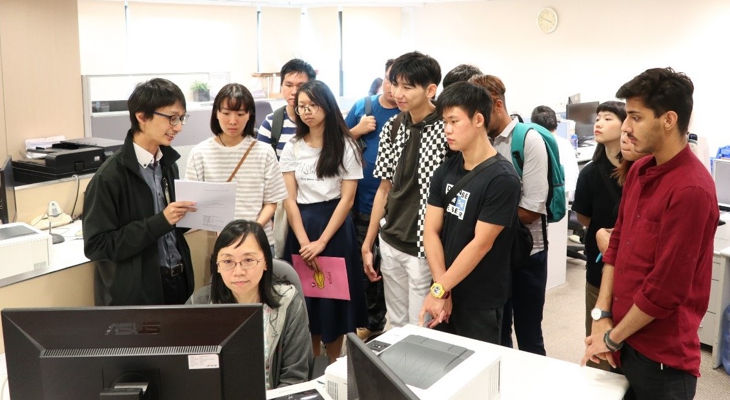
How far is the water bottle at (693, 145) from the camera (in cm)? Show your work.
Edge pixels: (694, 133), (694, 153)
Actual size parallel to the image plane: about 8.2 cm
Size in the image = 153 - 133 = 20 px
Focal length: about 640 px
Distance = focal length * actual size / size in the image = 640 * 8.2 / 20 = 262.4 cm
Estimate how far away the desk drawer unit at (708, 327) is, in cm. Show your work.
Edge pixels: (712, 312), (706, 345)
Actual size parallel to the image plane: about 18.3 cm
Size in the image = sqrt((712 - 706)^2 + (345 - 312)^2) = 34 px
Distance = focal length * actual size / size in the image = 640 * 18.3 / 34 = 344.5 cm
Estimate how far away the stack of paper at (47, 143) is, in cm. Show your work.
Edge pixels: (24, 144), (65, 139)
Actual size parallel to the image plane: about 28.6 cm
Size in the image = sqrt((65 - 24)^2 + (144 - 139)^2) = 41 px
Distance = focal length * actual size / size in the image = 640 * 28.6 / 41 = 446.4 cm
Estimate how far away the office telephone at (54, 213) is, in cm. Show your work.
Edge pixels: (33, 226), (57, 202)
Actual size parallel to the image plane: about 17.7 cm
Size in the image = sqrt((57 - 33)^2 + (226 - 202)^2) = 34 px
Distance = focal length * actual size / size in the image = 640 * 17.7 / 34 = 333.2 cm
